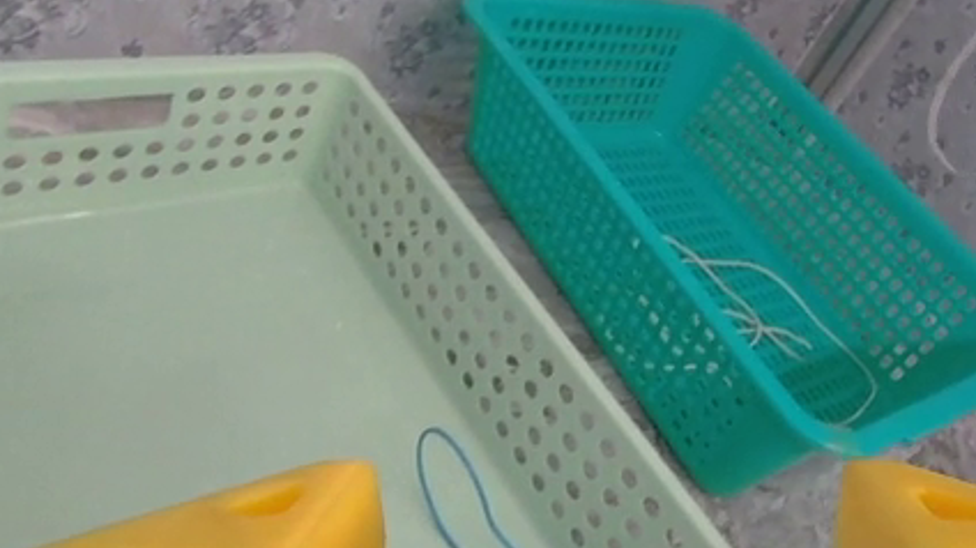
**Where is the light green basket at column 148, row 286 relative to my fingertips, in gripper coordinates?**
left by 0.210 m / down by 0.153 m / forward by 0.278 m

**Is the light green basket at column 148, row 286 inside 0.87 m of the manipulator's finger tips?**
yep

